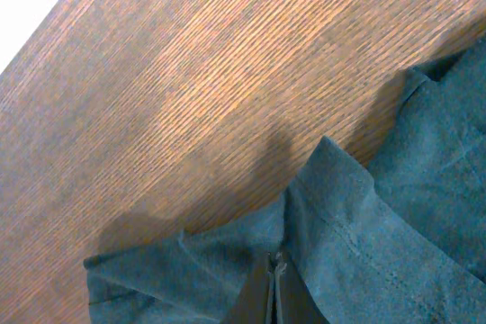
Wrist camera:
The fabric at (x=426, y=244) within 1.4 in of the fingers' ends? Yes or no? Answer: no
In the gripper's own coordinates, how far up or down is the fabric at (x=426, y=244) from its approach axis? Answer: down by 0.9 in
